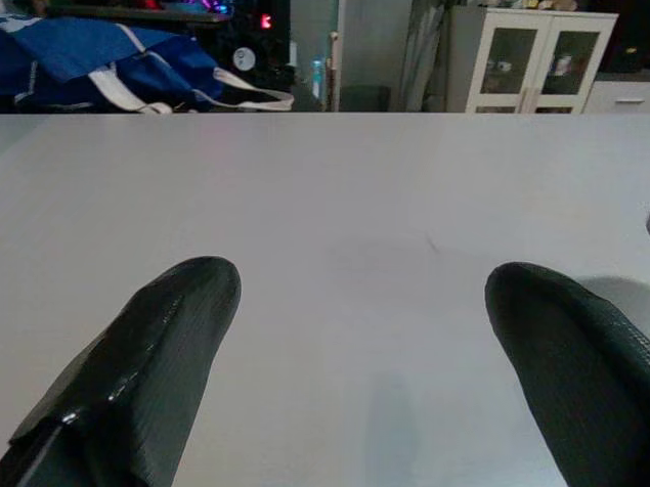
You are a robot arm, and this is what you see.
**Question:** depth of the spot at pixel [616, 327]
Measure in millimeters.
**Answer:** That's 67 mm.

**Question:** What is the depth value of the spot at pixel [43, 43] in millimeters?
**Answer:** The depth is 616 mm.

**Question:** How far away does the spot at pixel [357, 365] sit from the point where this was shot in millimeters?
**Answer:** The spot at pixel [357, 365] sits about 226 mm away.

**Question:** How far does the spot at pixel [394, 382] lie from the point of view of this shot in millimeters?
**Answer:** The depth is 218 mm.

